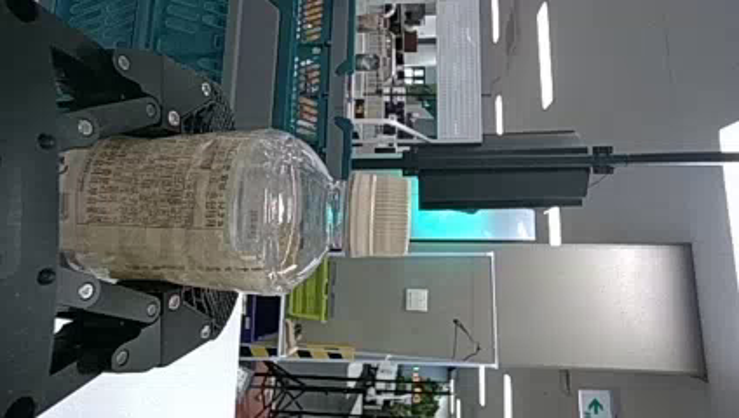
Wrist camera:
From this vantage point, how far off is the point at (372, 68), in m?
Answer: Depth: 1.528 m.
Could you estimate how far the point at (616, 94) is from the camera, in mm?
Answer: Approximately 2940 mm.
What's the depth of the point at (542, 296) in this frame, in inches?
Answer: It's 85.4 in away.
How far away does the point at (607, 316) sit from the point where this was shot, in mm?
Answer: That's 2113 mm.
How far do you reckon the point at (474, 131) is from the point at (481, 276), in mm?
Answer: Straight line: 952 mm.
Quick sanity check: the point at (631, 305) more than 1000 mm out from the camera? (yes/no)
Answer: Yes.
